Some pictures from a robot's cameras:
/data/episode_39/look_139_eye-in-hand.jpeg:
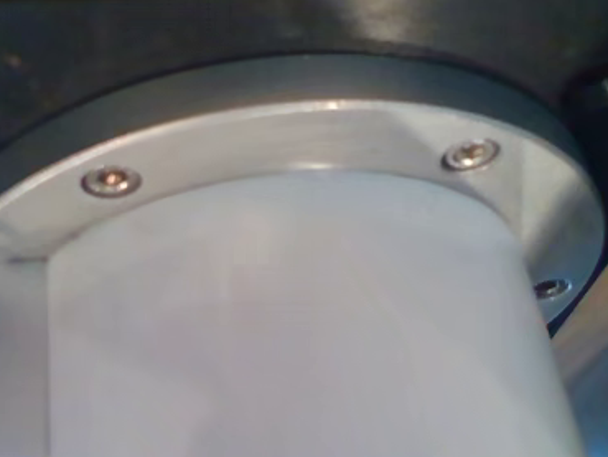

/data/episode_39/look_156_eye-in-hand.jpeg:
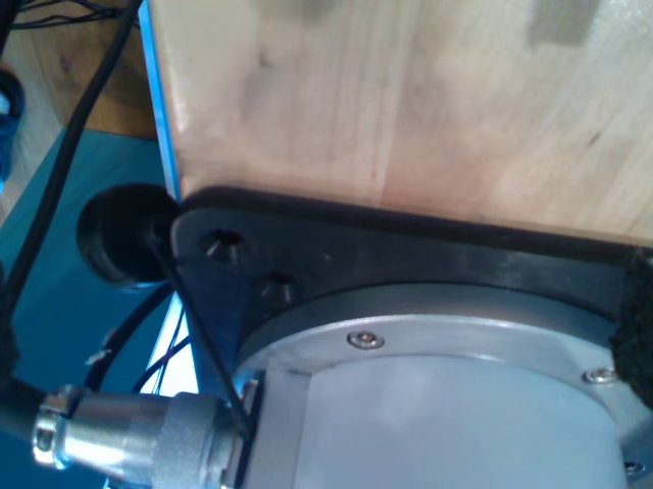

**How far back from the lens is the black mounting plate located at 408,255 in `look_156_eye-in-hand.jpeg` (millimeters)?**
around 128 mm

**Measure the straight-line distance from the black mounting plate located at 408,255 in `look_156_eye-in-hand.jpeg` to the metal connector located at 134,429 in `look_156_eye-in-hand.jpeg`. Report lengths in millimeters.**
around 78 mm

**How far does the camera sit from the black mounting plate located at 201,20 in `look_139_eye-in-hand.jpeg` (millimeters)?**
around 128 mm

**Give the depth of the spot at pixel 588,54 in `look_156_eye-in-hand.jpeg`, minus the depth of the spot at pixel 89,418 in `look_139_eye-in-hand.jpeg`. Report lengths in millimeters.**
-37 mm

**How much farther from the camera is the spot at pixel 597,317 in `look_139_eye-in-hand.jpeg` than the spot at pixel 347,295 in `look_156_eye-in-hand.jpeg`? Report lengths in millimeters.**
106 mm

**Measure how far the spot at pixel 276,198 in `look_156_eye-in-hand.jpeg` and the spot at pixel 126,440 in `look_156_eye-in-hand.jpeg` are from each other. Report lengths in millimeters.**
around 70 mm

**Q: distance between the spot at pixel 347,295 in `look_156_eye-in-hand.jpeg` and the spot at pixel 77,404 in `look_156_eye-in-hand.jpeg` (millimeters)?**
around 71 mm

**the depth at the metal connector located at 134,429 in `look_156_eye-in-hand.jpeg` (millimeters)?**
around 148 mm

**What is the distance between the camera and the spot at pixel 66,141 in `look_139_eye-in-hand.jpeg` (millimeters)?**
around 136 mm

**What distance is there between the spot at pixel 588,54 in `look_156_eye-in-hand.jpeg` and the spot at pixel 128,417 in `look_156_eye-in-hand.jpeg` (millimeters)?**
around 124 mm

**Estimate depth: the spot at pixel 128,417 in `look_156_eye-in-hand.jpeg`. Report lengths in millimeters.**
around 150 mm

